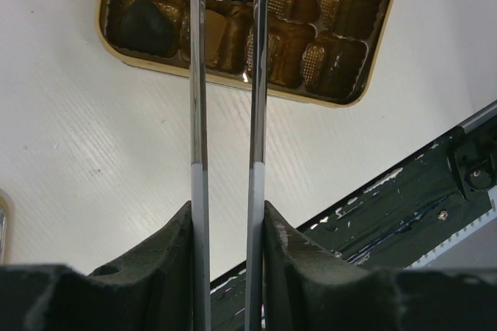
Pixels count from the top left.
How far in front of the tool tip does the small shiny dimpled tray seen at x=325, y=23 sit along the approach axis, ignoring sideways offset?
Options: 13 cm | 6 cm

13 cm

Quick one: is the small shiny dimpled tray seen at x=325, y=23 leftward of the tool tip?
Options: Yes | No

No

